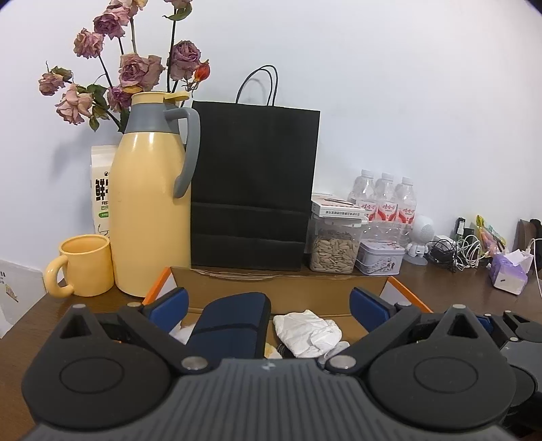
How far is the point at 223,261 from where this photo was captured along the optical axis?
508mm

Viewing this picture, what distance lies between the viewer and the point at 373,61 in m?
0.532

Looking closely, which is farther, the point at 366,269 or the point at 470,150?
the point at 470,150

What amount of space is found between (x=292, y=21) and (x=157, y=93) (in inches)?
17.12

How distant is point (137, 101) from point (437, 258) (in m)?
0.809

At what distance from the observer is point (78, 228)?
1.861ft

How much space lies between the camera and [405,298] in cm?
30.5

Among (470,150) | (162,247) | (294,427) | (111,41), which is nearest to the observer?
(294,427)

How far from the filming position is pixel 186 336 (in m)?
0.231

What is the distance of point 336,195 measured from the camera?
62.1 cm

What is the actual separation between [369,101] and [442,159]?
11.80 inches

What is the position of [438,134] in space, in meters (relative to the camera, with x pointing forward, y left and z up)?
(0.600, -0.504, 0.276)

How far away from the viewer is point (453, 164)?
0.629 metres

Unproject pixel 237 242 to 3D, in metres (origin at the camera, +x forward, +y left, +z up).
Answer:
(0.502, 0.063, -0.030)

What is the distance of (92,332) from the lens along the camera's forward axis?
0.065m

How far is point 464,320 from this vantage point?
0.071 metres

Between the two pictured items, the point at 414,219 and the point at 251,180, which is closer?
the point at 251,180

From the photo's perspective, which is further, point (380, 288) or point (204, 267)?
point (204, 267)

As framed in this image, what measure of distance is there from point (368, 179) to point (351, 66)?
303 mm

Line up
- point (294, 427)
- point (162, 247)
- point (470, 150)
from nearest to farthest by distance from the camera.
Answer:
point (294, 427)
point (162, 247)
point (470, 150)

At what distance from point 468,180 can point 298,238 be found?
0.652 metres

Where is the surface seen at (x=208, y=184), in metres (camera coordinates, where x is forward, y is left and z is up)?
(0.477, 0.119, 0.081)

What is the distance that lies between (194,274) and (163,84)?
37.0 centimetres
